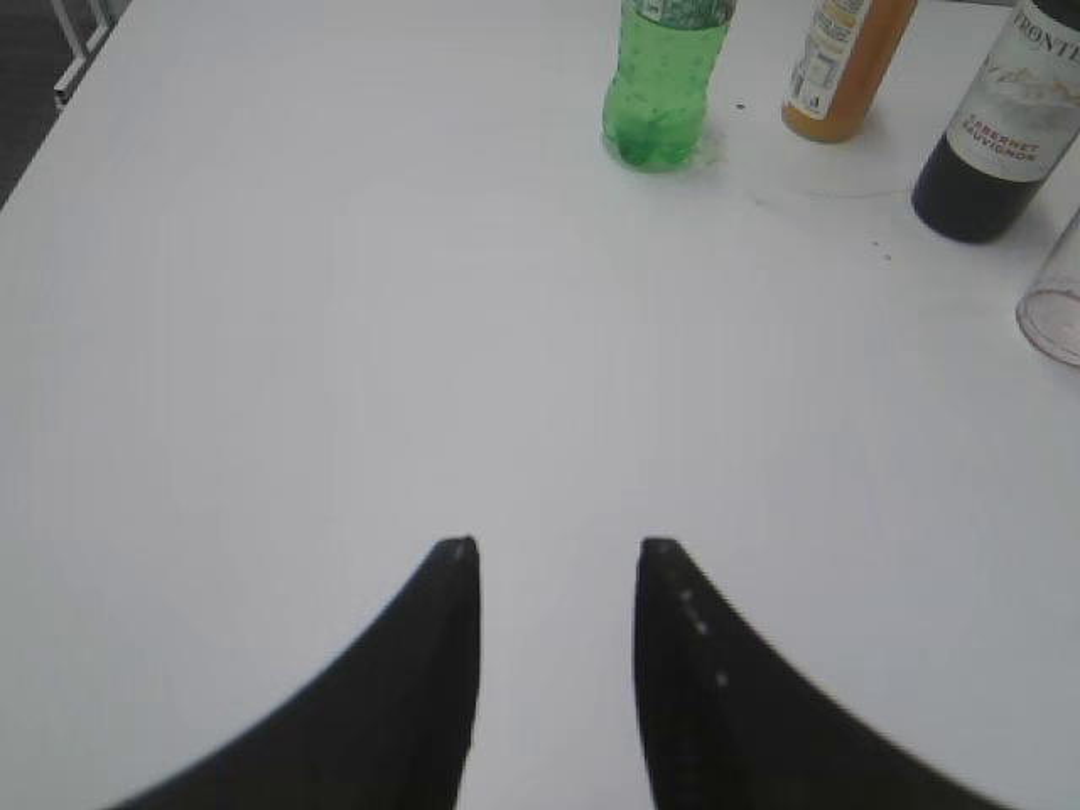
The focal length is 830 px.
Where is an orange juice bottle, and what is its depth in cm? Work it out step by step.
Location: (839, 68)
Edge pixels: (806, 44), (881, 79)
Size in the image = sqrt((881 - 806)**2 + (79 - 44)**2) = 83 px
Real size ~ 4.6 cm
Depth = focal length * real size / size in the image = 830 * 4.6 / 83 = 46.0 cm
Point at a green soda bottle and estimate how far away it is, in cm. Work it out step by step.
Location: (664, 85)
Edge pixels: (614, 73), (707, 89)
Size in the image = sqrt((707 - 614)**2 + (89 - 73)**2) = 94 px
Real size ~ 5.0 cm
Depth = focal length * real size / size in the image = 830 * 5.0 / 94 = 44.1 cm
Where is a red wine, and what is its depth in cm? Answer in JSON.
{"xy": [999, 125], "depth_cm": 39.3}
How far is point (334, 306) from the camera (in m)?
0.396
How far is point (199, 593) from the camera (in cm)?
30.1
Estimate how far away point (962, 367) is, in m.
0.402
